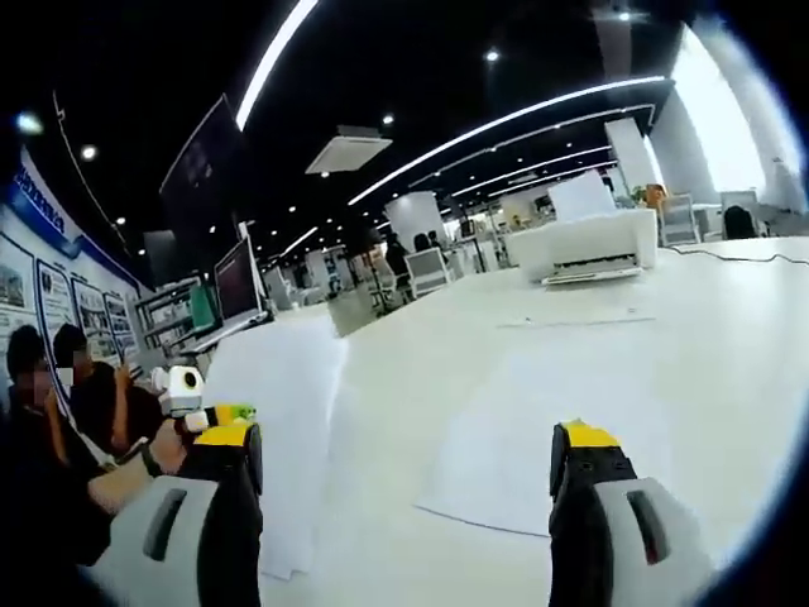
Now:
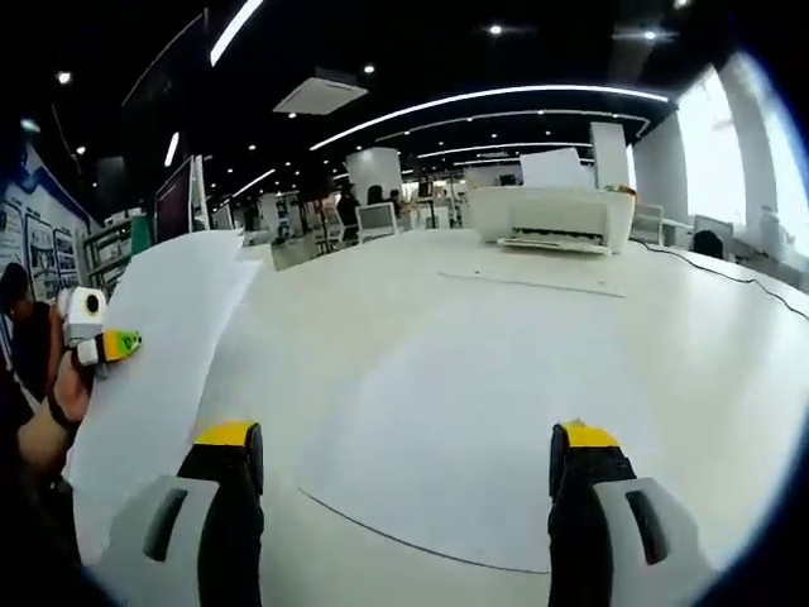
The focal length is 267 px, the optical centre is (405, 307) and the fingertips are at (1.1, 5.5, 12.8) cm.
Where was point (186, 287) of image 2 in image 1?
[294, 367]
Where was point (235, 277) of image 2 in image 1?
[334, 358]
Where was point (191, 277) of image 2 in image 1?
[297, 358]
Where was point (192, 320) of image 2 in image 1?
[308, 394]
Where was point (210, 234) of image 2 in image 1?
[302, 319]
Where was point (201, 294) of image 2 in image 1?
[311, 372]
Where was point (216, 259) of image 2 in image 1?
[315, 344]
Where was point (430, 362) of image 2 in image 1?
[500, 405]
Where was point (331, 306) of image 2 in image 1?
[412, 366]
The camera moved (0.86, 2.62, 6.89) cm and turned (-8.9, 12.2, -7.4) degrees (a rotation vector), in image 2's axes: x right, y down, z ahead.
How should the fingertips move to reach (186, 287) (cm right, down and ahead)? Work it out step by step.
Same point in image 1: (294, 367)
Lens distortion: too large to triangulate
Estimated depth ≈ 18.0 cm
Right of the camera ≈ -19.7 cm
Down from the camera ≈ -1.7 cm
From the fingertips = (right, down, depth) − fingertips = (-19.7, -1.7, 18.0) − (1.1, 5.5, 12.8) = (-20.8, -7.2, 5.2) cm
Would closing now pinch that exact spot? no
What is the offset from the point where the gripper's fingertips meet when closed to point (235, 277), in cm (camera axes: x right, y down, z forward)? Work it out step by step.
Same point in image 1: (334, 358)
Lens distortion: too large to triangulate
Estimated depth ≈ 20.8 cm
Right of the camera ≈ -15.5 cm
Down from the camera ≈ -2.7 cm
From the fingertips = (right, down, depth) − fingertips = (-15.5, -2.7, 20.8) − (1.1, 5.5, 12.8) = (-16.6, -8.2, 8.0) cm
Would closing now pinch that exact spot? no
